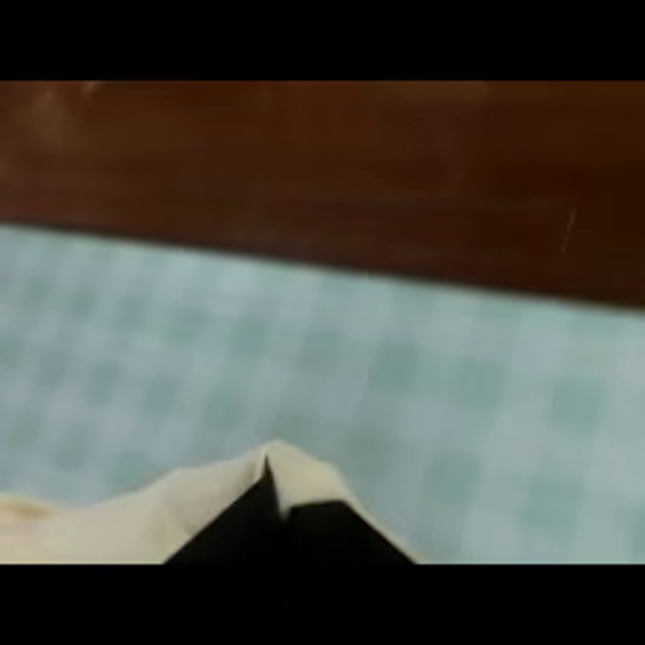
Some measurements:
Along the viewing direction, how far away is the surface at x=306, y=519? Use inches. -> About 6.2 in.
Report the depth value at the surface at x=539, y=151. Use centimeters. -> Close to 56.6 cm.
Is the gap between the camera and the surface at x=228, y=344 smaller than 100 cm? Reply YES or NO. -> YES
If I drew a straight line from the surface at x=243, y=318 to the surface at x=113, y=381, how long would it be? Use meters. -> Roughly 0.156 m in a straight line.
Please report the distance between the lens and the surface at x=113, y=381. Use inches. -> Around 27.1 in.
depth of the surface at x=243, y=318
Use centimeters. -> 65.0 cm.
